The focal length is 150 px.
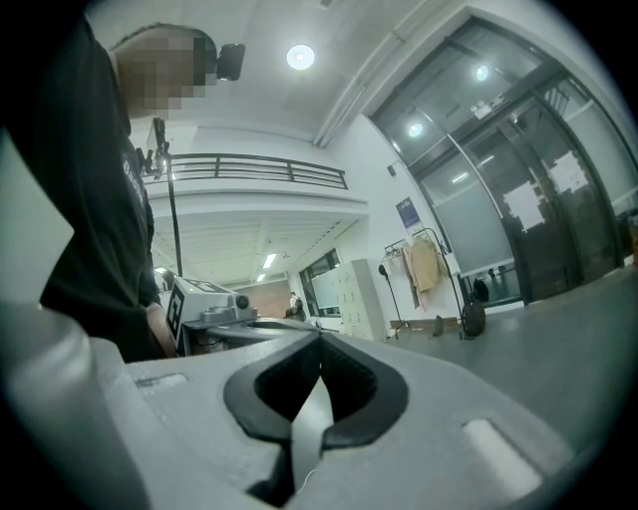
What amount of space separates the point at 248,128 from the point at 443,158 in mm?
4098

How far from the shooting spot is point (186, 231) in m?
2.218

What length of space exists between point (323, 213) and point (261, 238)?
5.124ft

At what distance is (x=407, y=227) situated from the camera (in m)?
2.351

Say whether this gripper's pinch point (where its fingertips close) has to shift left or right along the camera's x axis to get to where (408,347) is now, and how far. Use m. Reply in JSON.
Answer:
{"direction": "right", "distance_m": 1.294}

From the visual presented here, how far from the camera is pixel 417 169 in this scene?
2.198 metres

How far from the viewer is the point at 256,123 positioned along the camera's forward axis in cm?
268.4

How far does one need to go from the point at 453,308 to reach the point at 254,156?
14.323 feet

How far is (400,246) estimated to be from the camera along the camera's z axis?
2.347m

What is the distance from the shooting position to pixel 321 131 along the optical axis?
3.299m

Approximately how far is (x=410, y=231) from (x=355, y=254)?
1518 millimetres

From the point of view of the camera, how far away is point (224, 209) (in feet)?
5.772

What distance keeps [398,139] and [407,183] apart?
47.11 inches

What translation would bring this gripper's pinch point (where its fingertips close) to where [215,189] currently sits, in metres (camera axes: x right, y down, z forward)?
(-1.396, -0.945, 1.580)

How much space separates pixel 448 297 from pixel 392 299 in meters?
1.114

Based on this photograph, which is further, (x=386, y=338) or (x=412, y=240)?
(x=386, y=338)

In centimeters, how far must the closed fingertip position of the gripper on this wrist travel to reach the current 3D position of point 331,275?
372.4

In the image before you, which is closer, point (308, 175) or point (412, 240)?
point (412, 240)

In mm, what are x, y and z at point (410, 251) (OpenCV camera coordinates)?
(1305, -68, 2007)

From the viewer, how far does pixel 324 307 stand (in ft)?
19.407

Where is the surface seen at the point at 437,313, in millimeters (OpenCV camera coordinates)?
(1898, 932, 2009)

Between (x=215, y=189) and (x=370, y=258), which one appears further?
(x=370, y=258)

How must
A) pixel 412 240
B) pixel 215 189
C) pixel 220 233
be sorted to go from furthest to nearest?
pixel 220 233
pixel 412 240
pixel 215 189

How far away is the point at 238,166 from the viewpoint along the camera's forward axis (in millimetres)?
2317

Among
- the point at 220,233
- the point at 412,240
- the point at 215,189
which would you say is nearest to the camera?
the point at 215,189

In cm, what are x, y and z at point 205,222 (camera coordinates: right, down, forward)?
(-163.0, -47.8, 181.5)

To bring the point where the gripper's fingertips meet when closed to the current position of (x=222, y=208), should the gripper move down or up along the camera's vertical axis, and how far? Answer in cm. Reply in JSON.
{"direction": "up", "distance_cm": 68.4}
